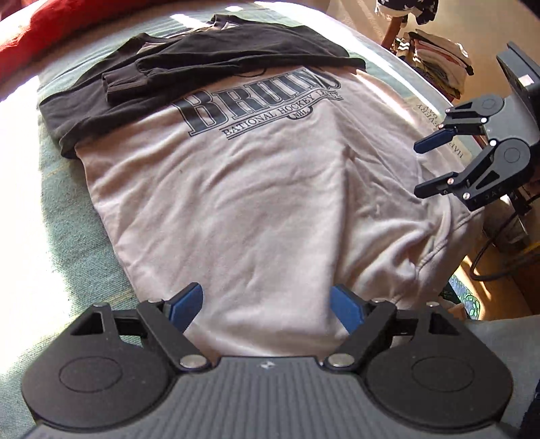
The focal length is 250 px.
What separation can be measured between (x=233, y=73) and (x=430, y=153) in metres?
0.283

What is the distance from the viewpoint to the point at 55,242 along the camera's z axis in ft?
0.521

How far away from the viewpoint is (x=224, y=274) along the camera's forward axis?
0.569ft

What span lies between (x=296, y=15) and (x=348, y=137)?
1.665ft

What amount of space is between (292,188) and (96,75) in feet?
1.059

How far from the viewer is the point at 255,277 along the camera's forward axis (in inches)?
6.93

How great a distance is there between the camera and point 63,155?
179 mm

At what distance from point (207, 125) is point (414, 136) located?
27.7 cm

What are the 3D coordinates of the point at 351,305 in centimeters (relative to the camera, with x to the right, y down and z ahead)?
(3.9, 3.6, 10.9)

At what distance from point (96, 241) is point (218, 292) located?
10.9 cm

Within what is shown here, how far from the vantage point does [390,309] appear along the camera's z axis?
89mm

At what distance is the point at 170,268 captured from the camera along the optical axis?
0.168m

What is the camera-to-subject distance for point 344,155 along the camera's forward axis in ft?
0.741

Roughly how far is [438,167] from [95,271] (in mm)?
403

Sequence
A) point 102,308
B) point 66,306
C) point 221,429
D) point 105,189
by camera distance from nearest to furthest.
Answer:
point 221,429
point 102,308
point 66,306
point 105,189

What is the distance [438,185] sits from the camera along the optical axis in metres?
0.213

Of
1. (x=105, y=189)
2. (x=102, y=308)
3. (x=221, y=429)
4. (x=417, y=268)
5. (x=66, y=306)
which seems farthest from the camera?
(x=417, y=268)

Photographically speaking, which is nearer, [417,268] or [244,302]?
[244,302]

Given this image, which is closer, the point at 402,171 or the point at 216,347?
the point at 216,347

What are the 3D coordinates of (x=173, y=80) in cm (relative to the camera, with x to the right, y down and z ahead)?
(-10.3, -16.2, 22.7)

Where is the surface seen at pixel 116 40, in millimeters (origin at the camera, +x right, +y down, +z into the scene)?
(-289, -362, 315)

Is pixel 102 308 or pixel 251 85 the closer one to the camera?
pixel 102 308

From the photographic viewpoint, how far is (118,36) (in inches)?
12.66
